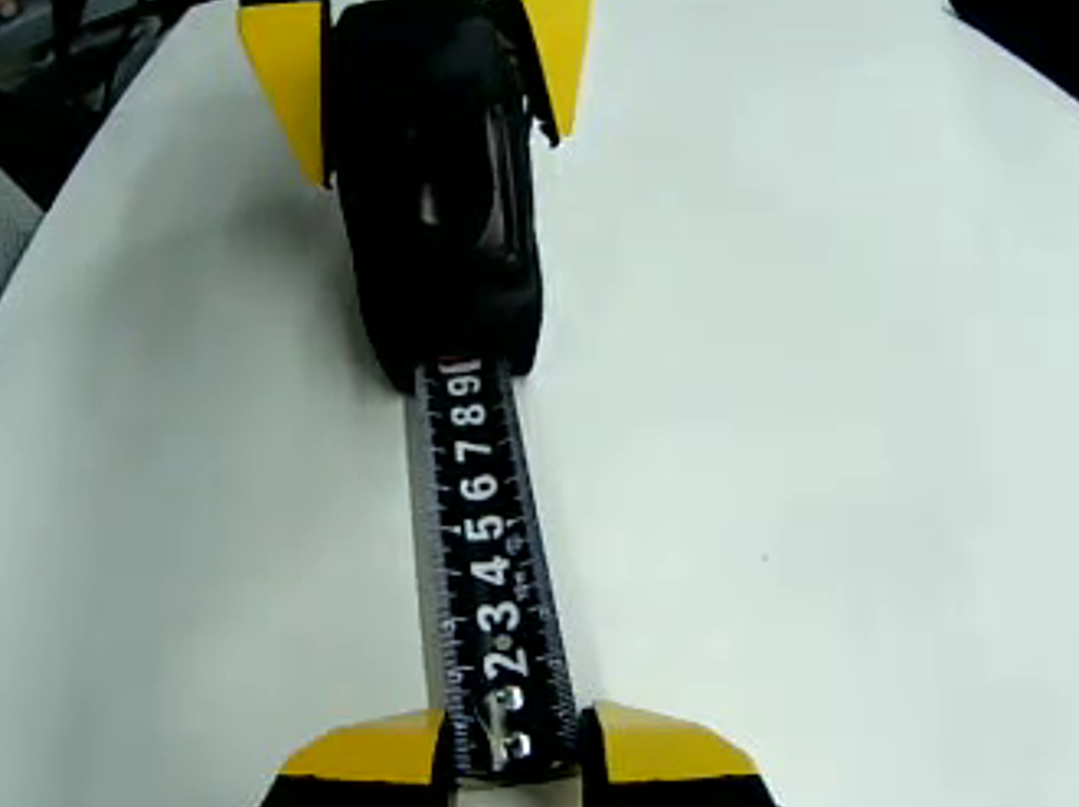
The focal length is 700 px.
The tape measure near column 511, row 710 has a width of 2.4cm.
